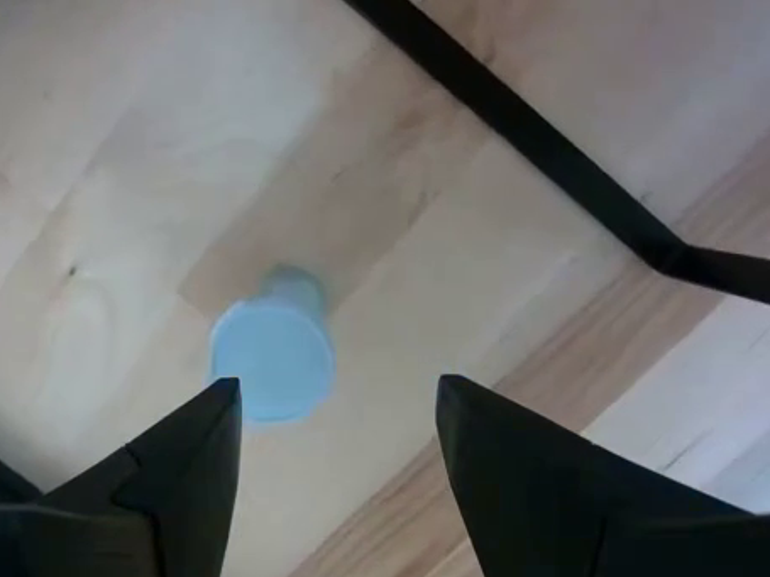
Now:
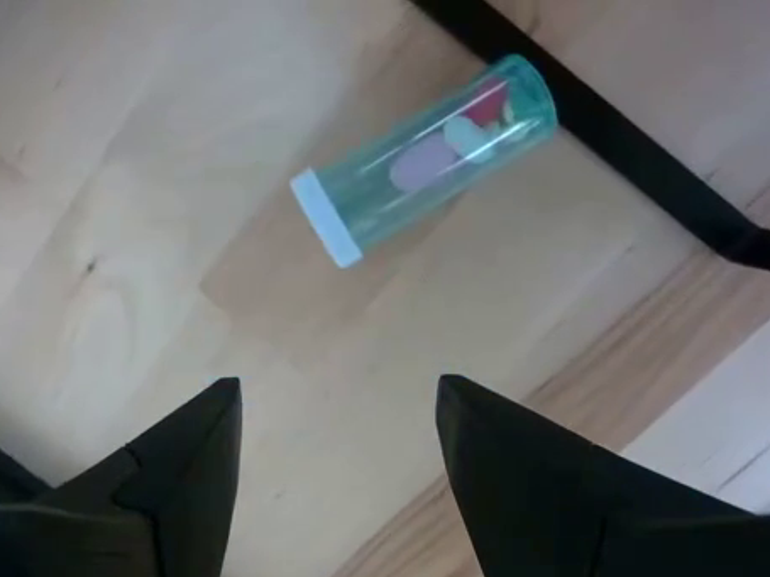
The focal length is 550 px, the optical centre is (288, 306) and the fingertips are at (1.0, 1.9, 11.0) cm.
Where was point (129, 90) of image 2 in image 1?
[113, 104]
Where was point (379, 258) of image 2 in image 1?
[349, 264]
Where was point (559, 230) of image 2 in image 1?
[512, 244]
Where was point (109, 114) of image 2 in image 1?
[93, 126]
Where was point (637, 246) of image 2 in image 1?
[580, 258]
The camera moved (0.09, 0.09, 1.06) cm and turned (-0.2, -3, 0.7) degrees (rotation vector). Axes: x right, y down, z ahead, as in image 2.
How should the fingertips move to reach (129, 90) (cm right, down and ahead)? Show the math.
In image 1: (113, 104)
Lens distortion: small
Without the rotation = (113, 104) rotated by (0.2, 3, -0.7) degrees = (142, 107)
Parallax in y = 107 - 90 = 17 px
Pixels from centre = 107 - 306 = -199 px
Depth = (focal length * move down - pixels from centre * move ahead) / parallax = (550 * 0.09 - (-199) * 1.06) / 17 = (49.5 - (-210.94)) / 17 = 260.44 / 17 = 15.3 cm
Right of the camera = (x - centre x) * depth / focal length = (129 - 288) * 15.3 / 550 = -4.4 cm
Down from the camera = (y - centre y) * depth / focal length = (90 - 306) * 15.3 / 550 = -6.0 cm
Offset = (right, down, depth) - fingertips = (-4.4, -6.0, 15.3) - (1.0, 1.9, 11.0) = (-5.4, -7.9, 4.3) cm
Would closing now pinch that exact spot? no
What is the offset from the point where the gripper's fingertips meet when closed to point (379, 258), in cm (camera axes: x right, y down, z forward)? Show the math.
In image 1: (349, 264)
Lens distortion: small
Without the rotation = (349, 264) rotated by (0.2, 3, -0.7) degrees = (378, 261)
Parallax in y = 261 - 258 = 3 px, too small to triangulate
Depth by eye ~ 15.8 cm
Right of the camera = (x - centre x) * depth / focal length = (379 - 288) * 15.8 / 550 = 2.6 cm
Down from the camera = (y - centre y) * depth / focal length = (258 - 306) * 15.8 / 550 = -1.4 cm
Offset = (right, down, depth) - fingertips = (2.6, -1.4, 15.8) - (1.0, 1.9, 11.0) = (1.6, -3.3, 4.8) cm
Would closing now pinch that exact spot? no
